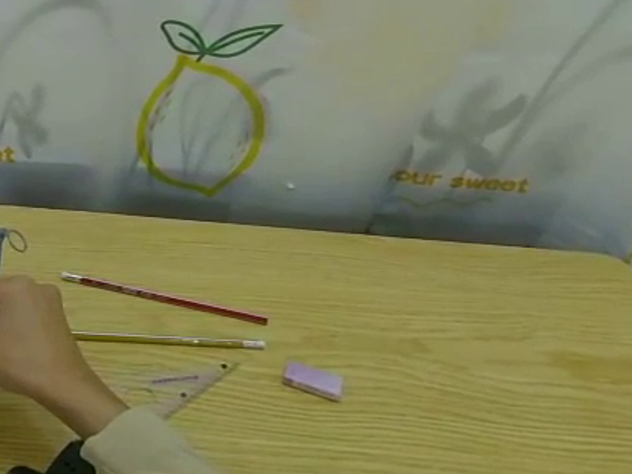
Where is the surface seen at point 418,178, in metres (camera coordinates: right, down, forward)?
(0.108, -0.074, 0.868)

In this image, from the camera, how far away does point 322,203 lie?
86.7 cm

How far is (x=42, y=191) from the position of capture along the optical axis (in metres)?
0.786

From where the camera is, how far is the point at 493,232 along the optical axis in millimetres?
948

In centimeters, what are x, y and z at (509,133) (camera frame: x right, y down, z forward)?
(19.4, -12.4, 84.8)

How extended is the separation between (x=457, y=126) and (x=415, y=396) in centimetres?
33.1

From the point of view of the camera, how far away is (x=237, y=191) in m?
0.838

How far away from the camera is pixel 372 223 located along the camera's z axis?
90.7 cm

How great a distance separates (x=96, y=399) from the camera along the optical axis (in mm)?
415

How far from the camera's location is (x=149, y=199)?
824mm

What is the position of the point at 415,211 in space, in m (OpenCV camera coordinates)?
(0.108, -0.035, 0.906)

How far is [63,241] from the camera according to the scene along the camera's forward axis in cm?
65.2

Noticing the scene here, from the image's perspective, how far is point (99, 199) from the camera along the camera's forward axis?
2.628 feet
